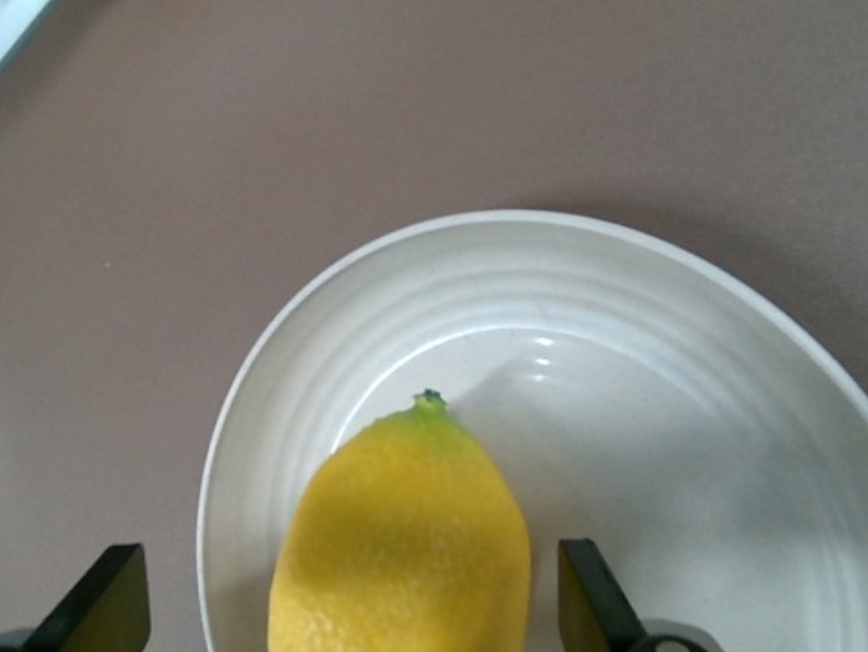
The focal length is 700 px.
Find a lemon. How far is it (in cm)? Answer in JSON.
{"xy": [399, 600], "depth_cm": 14.6}
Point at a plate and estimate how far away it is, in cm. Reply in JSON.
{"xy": [659, 416], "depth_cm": 17.3}
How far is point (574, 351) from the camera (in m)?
0.184
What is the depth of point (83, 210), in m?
0.300
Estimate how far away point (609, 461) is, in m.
0.180
